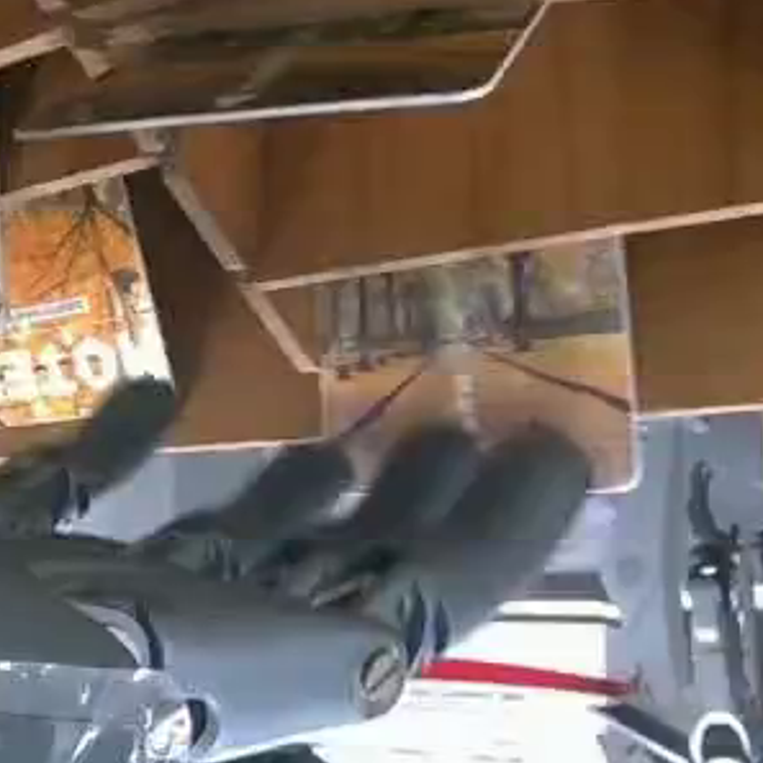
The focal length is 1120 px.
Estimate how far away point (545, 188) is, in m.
0.16
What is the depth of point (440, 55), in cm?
12.3
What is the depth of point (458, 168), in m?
0.17
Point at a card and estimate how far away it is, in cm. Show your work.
Position in the image: (481, 342)
Edges: (325, 389), (629, 363)
Size in pixels = sqrt((629 - 325)^2 + (389 - 363)^2) = 305 px
Physical size: about 5.2 cm
Depth = focal length * physical size / size in pixels = 1120 * 5.2 / 305 = 19.1 cm
